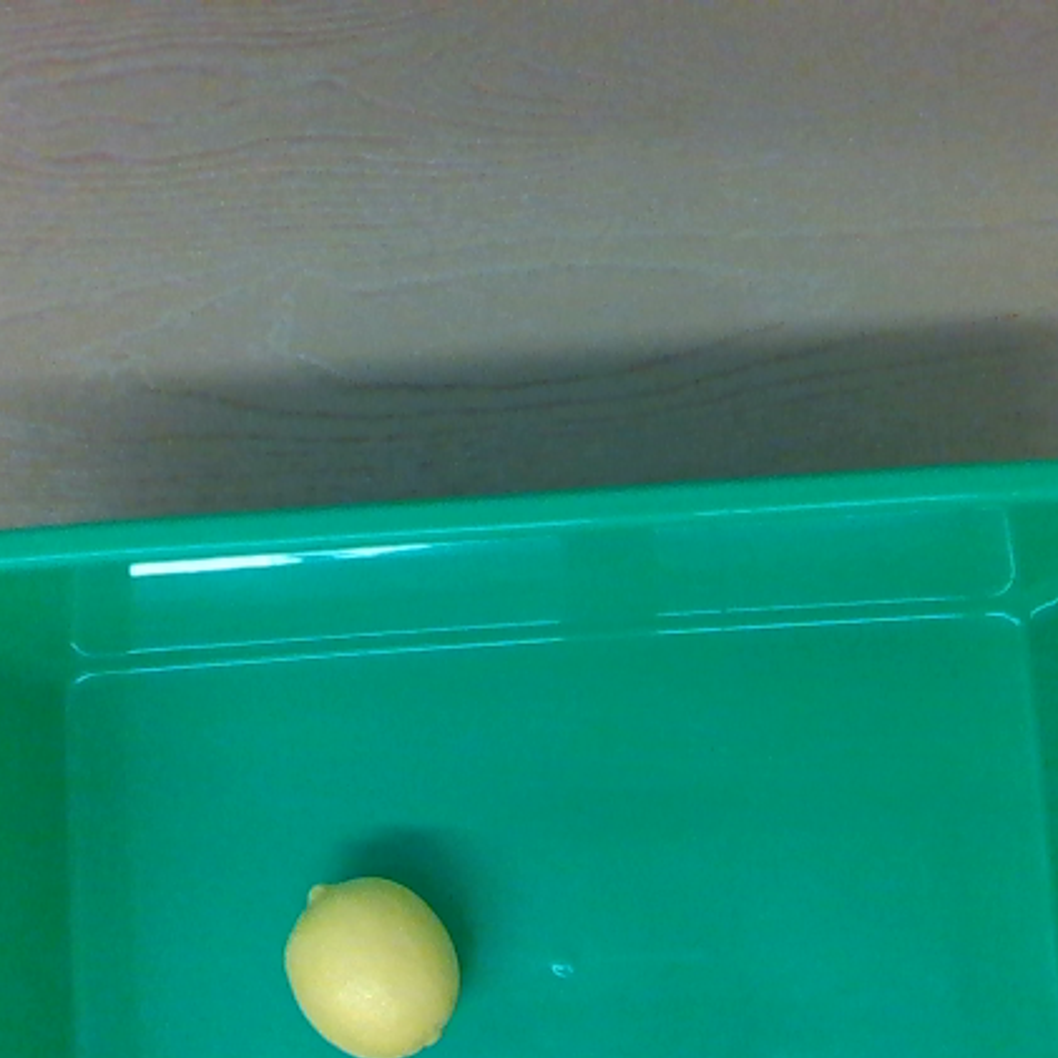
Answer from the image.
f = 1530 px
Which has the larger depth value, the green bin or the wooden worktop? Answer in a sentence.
Of the pair the green bin and the wooden worktop, the one farther out is the wooden worktop.
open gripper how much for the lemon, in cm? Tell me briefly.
The breadth of the lemon is about 5.9 centimetres.
